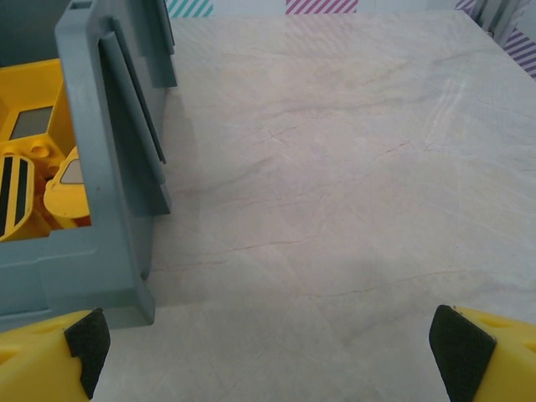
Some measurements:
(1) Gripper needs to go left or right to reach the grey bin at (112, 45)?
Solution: Left
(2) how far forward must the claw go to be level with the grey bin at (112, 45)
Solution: 5.9 centimetres
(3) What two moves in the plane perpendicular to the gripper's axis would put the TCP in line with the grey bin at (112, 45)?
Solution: Left 5.5 centimetres / up 7.1 centimetres
